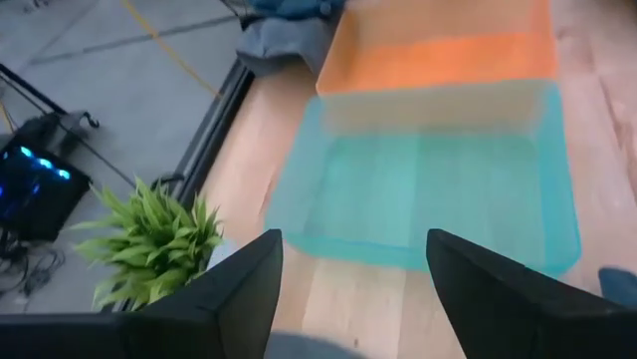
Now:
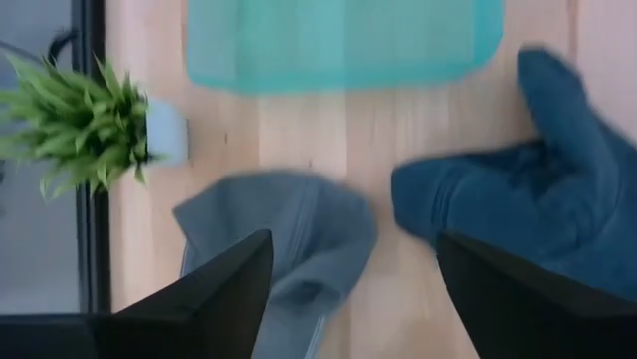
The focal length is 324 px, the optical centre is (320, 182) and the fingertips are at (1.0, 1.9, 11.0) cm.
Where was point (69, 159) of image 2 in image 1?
[134, 270]
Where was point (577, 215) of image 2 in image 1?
out of view
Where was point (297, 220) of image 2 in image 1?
out of view
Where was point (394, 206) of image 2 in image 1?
out of view
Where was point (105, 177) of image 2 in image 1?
[155, 295]
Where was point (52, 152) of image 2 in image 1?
[125, 259]
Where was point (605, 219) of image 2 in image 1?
out of view
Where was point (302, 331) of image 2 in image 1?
out of view
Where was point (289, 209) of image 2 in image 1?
out of view
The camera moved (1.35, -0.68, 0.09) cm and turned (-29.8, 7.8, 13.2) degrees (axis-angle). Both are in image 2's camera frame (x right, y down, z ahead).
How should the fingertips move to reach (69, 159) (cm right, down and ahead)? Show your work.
Same point in image 1: (134, 270)
Lens distortion: small, but the shift is too small to rely on once the turn is undone
Depth ≈ 24.0 cm
Right of the camera ≈ -19.0 cm
Down from the camera ≈ -1.8 cm
Offset = (right, down, depth) - fingertips = (-19.0, -1.8, 24.0) - (1.0, 1.9, 11.0) = (-20.0, -3.7, 13.0) cm
Between the fingers? no
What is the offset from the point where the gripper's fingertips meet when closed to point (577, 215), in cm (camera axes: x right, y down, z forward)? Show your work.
Same point in image 1: out of view, so can't triangulate
Depth ≈ 20.0 cm
Right of the camera ≈ 16.1 cm
Down from the camera ≈ 2.1 cm
Offset = (right, down, depth) - fingertips = (16.1, 2.1, 20.0) - (1.0, 1.9, 11.0) = (15.1, 0.2, 9.0) cm
Between the fingers? no
